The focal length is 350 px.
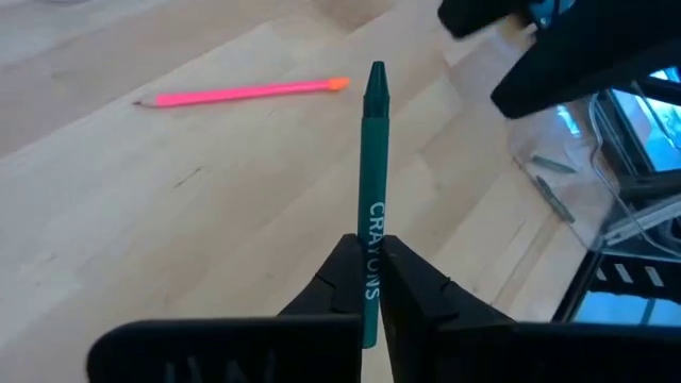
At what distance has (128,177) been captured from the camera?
0.250 m

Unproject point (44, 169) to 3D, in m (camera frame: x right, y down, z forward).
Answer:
(-0.201, -0.017, 0.228)

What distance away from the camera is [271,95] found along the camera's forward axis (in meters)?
0.307

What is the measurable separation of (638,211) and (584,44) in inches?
22.46

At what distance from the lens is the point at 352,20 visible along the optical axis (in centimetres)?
35.8

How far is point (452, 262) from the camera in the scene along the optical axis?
0.376 metres

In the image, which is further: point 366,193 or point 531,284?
point 531,284

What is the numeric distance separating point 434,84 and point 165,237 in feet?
1.052

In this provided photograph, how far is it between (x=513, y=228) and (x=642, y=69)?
367 mm

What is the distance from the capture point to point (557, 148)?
1.608ft

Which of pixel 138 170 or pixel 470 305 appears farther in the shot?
pixel 138 170

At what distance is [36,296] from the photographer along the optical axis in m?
0.219

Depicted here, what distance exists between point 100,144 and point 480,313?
27.7 centimetres

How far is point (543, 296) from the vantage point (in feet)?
1.430

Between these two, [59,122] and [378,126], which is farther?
[59,122]

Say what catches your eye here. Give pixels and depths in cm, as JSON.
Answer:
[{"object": "green crayon", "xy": [374, 169], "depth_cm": 10.1}]

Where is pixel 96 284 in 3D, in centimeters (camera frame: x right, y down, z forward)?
(-16.9, 6.1, 23.3)

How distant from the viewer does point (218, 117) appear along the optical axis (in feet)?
0.933
